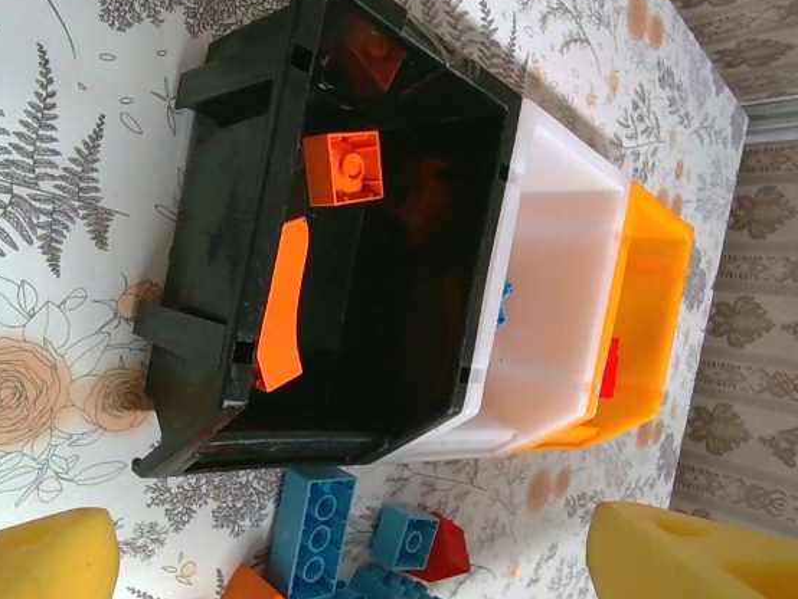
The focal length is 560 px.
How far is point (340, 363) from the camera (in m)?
0.291
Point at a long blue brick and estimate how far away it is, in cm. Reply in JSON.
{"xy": [399, 596], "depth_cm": 31.3}
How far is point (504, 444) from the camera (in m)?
0.345
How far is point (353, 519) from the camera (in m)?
0.324
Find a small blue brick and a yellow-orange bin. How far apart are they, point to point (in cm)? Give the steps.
Small blue brick: pixel (405, 533), depth ≈ 33.0 cm
Yellow-orange bin: pixel (651, 265), depth ≈ 41.0 cm
Gap across the image ≈ 25.3 cm
Depth gap = 41.0 - 33.0 = 8.0 cm
Distance = √(gap across the image² + depth gap²) = √(25.3² + 8.0²) = 26.5 cm
